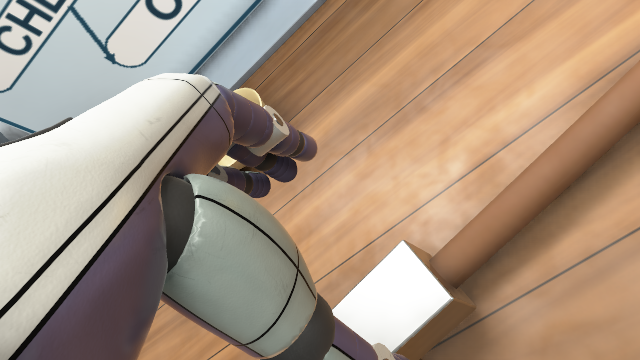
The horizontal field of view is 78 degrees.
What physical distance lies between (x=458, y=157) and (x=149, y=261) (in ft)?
1.015

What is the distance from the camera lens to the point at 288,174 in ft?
0.685

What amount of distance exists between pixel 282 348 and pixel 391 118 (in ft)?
1.076

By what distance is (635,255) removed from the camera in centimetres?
24.5

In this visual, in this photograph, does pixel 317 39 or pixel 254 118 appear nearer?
pixel 254 118

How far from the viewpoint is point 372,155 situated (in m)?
0.394

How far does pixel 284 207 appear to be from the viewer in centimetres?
44.1

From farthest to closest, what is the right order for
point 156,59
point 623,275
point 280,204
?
point 156,59, point 280,204, point 623,275

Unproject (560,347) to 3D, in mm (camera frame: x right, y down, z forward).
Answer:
(151, 105, 251)

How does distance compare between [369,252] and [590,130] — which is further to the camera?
[369,252]

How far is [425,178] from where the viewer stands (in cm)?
35.0

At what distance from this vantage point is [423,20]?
0.417 metres

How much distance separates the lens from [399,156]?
1.228 feet

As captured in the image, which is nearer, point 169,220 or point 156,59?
point 169,220

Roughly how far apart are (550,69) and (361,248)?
215 millimetres

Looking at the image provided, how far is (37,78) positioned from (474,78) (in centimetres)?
59.3

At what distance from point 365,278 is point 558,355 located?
0.130 m

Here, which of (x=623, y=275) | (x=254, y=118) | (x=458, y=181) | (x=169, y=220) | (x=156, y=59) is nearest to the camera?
(x=169, y=220)

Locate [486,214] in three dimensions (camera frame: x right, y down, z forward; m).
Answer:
(0.115, 0.024, 0.274)

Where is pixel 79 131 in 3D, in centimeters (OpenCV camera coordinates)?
(-4.6, -0.9, 7.6)

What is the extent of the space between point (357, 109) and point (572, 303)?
26.2cm

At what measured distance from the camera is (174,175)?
0.090 meters

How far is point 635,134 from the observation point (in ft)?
0.877
